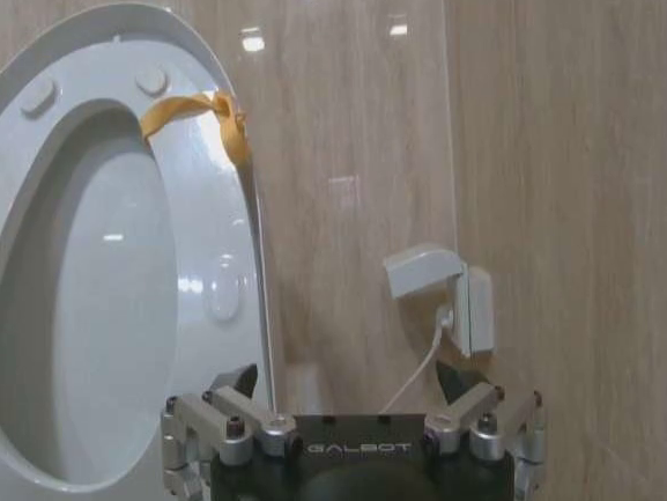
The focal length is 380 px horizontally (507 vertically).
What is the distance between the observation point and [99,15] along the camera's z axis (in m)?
0.460

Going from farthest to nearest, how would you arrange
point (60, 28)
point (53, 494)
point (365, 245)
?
point (365, 245) > point (60, 28) > point (53, 494)

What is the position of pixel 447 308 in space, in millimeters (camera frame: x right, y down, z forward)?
(178, 67, 579)

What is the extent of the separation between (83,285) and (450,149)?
0.568 metres

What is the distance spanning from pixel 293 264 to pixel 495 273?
333mm

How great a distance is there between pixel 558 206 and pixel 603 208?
67mm

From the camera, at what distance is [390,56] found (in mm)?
673

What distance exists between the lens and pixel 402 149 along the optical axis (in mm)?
666

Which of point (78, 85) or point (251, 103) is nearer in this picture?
point (78, 85)

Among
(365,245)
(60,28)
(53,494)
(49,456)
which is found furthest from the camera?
(365,245)

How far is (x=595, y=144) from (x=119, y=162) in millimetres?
492

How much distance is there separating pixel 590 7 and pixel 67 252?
0.563m

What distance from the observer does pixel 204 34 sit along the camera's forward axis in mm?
689

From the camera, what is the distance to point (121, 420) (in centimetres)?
39.6

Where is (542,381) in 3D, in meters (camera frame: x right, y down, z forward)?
(0.245, 0.115, 0.434)

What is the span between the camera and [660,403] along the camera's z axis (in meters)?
0.271

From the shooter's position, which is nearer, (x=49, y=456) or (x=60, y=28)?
(x=49, y=456)

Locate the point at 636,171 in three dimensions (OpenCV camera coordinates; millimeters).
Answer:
(233, -45, 287)

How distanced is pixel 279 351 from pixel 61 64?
1.156ft

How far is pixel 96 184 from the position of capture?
0.437 metres

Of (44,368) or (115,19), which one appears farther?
(115,19)

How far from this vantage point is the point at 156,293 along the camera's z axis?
41.0cm

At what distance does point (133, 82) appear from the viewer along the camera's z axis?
1.343 ft
